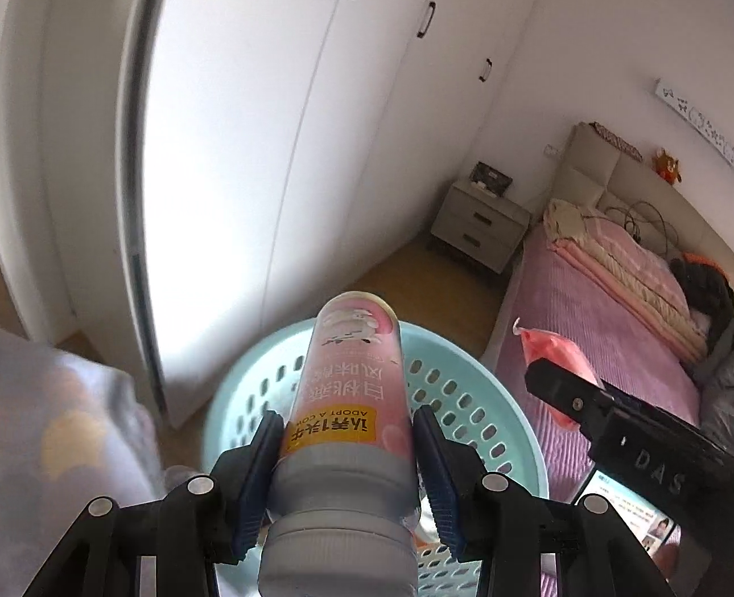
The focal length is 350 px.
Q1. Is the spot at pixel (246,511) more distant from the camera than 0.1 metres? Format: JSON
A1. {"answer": false}

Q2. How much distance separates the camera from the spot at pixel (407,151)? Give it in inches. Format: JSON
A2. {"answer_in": 47.9}

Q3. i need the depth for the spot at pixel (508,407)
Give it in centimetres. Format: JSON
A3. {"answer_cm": 29.1}

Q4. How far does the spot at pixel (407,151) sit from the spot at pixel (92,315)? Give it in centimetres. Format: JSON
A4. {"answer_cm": 117.2}

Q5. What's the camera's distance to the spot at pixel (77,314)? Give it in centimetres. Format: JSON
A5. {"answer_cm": 88.6}

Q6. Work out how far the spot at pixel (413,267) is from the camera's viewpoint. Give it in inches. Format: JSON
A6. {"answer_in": 73.1}

